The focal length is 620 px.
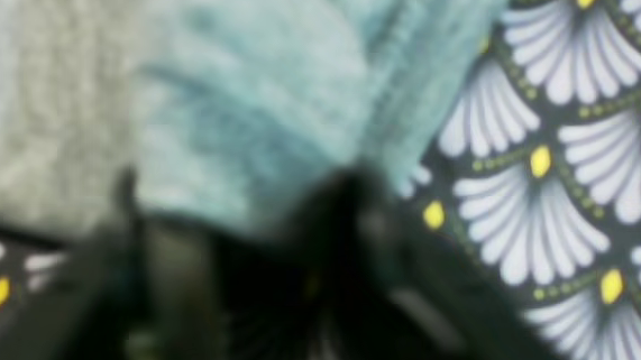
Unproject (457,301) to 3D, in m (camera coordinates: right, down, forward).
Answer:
(0.017, 0.016, 0.079)

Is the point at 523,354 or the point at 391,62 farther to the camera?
the point at 391,62

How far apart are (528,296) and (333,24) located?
65mm

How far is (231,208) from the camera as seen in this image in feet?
0.326

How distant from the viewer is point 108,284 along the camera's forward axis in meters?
0.081

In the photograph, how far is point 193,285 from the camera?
90 millimetres

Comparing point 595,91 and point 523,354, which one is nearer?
point 523,354

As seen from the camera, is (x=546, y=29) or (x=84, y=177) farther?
(x=546, y=29)

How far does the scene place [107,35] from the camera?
0.394 ft

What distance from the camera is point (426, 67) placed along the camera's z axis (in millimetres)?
123

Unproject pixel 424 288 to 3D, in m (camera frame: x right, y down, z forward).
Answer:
(0.014, 0.014, 0.081)

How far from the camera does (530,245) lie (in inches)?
4.99

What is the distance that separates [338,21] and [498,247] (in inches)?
2.14

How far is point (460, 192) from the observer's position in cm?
12.8

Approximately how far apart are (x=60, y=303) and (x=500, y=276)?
0.084 metres

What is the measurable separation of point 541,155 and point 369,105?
0.131 feet

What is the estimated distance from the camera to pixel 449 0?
0.125 m

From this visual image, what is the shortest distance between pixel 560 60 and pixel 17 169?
11.3 cm

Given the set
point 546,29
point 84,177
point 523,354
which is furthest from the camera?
point 546,29

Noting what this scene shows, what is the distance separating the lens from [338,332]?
0.378 ft

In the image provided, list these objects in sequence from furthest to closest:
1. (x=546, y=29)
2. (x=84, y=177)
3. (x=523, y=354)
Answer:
(x=546, y=29)
(x=84, y=177)
(x=523, y=354)

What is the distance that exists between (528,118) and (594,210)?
0.023 metres

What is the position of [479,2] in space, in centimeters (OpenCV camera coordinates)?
(3.1, -3.4, 12.7)
